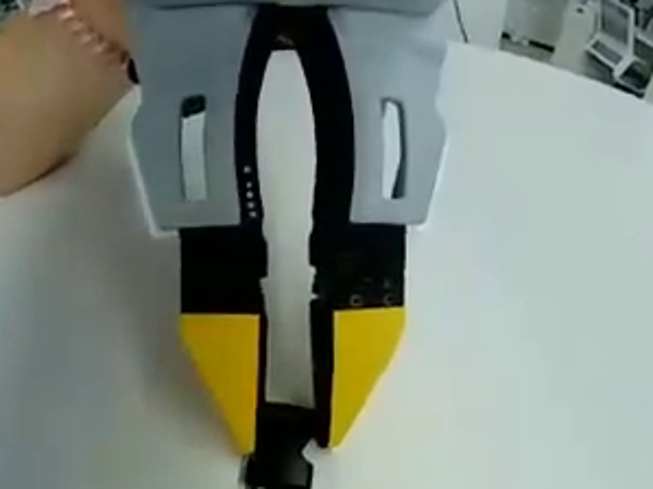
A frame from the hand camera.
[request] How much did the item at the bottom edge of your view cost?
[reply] Can't tell its price from the photo
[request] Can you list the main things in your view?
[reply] Gripper jaws, a small black object, a white surface, part of a person's arm
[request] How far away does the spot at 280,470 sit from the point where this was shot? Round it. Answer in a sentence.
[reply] I'd say 12 cm.
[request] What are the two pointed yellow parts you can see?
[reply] They are the tips of my gripper's jaws.
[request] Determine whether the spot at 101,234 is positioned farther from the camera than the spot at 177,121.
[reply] Yes.
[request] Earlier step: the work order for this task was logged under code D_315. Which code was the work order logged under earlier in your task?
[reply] The work order was logged under code D_315.
